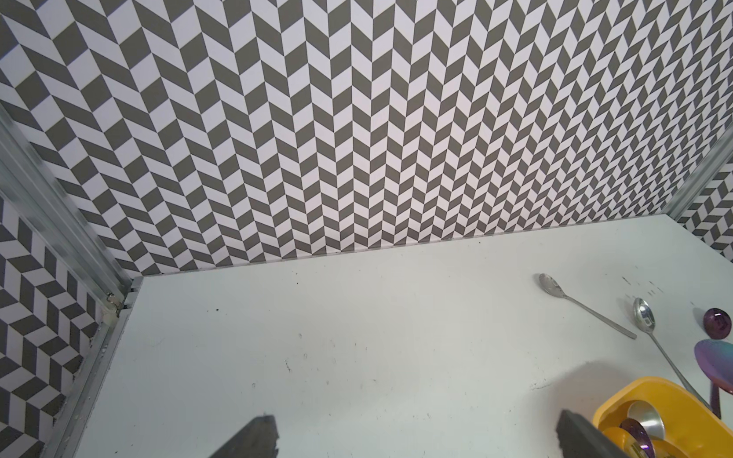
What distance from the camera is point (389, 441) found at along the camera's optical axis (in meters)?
0.32

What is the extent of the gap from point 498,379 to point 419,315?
134 mm

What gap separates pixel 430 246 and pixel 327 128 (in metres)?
0.28

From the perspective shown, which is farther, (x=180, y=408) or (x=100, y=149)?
(x=100, y=149)

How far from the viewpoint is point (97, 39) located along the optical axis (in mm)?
326

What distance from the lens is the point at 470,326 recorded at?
42.9 centimetres

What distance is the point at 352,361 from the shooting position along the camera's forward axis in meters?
0.39

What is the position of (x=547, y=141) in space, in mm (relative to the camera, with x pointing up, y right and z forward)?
(142, 316, 494)

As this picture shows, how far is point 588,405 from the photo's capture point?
1.129ft

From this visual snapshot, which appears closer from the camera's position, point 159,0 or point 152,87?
point 159,0

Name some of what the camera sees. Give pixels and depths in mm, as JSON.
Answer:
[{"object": "worktop", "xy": [366, 358], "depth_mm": 389}, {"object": "storage box", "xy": [726, 447], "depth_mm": 273}]

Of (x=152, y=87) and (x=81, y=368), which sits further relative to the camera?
(x=81, y=368)

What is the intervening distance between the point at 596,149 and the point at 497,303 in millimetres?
343

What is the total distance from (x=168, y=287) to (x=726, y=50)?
977 mm

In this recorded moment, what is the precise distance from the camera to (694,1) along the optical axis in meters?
0.40

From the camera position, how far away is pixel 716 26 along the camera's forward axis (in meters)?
0.43

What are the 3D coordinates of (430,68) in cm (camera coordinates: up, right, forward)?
(19.4, 8.6, 39.1)

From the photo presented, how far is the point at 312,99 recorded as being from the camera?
0.39 m
